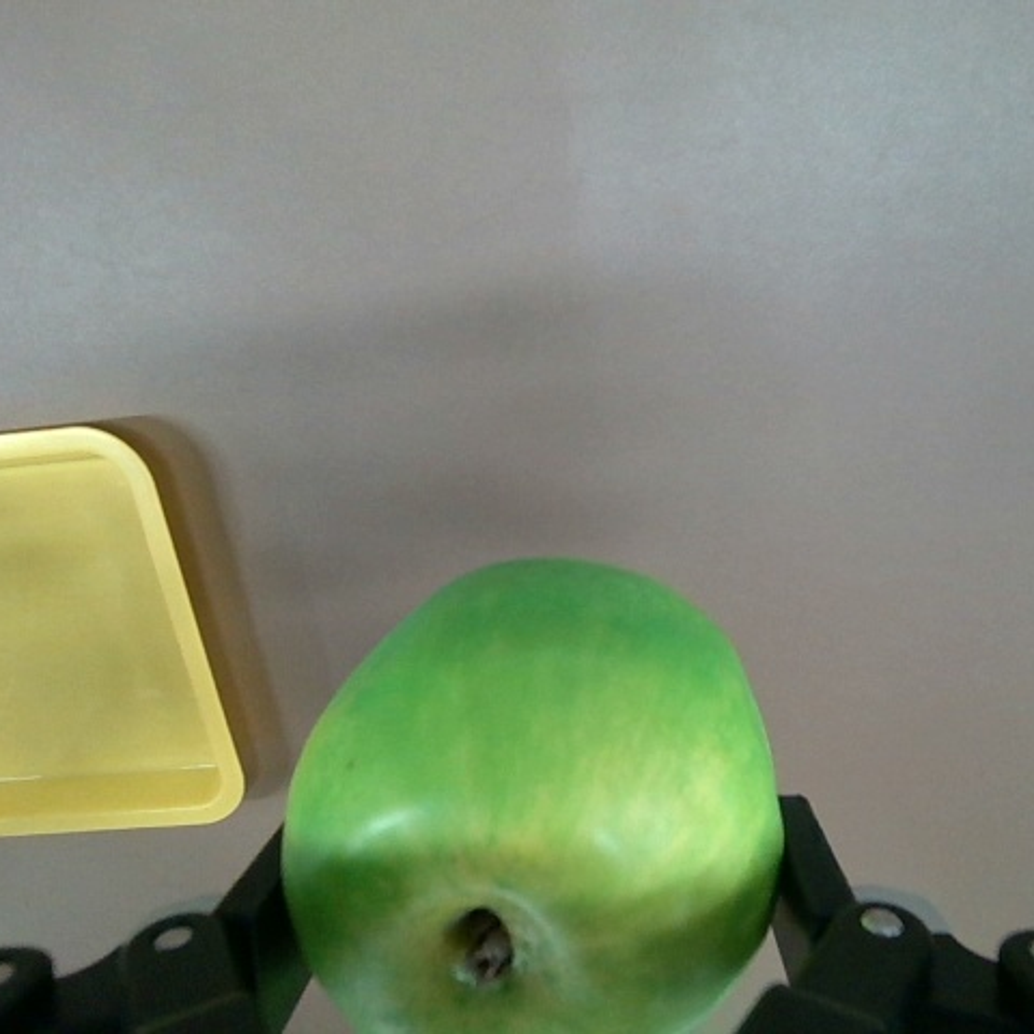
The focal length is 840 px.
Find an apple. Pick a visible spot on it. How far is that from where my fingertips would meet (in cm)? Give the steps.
Where the fingertips would meet: at (553, 824), depth: about 16.4 cm
Apple: at (533, 841), depth: about 10.6 cm
Forward = object depth - fingertip depth = 10.6 - 16.4 = -5.8 cm
Right of the fingertips: about 0.1 cm
Down from the fingertips: about -1.9 cm
Total distance = sqrt(forward^2 + right^2 + down^2) = sqrt((-5.8)^2 + 0.1^2 + (-1.9)^2) = 6.1 cm
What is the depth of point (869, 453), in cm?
46.0
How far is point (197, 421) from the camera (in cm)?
47.4
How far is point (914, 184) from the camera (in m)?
0.413
